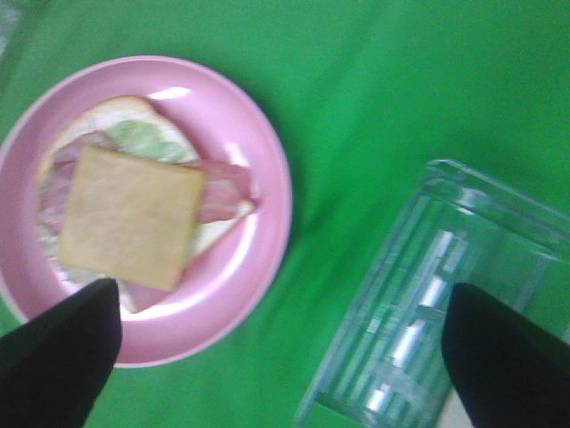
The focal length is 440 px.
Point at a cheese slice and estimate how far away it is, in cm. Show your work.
Position in the image: (134, 205)
Opposite edges: (67, 204), (192, 232)
Span in pixels = sqrt((192 - 67)^2 + (232 - 204)^2) = 128 px
Real span: about 8.4 cm
Depth = focal length * real span / span in pixels = 440 * 8.4 / 128 = 28.9 cm
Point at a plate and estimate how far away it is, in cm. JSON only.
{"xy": [228, 129], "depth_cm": 32.3}
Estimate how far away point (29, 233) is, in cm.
31.9
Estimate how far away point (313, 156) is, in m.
0.33
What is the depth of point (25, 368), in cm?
7.7
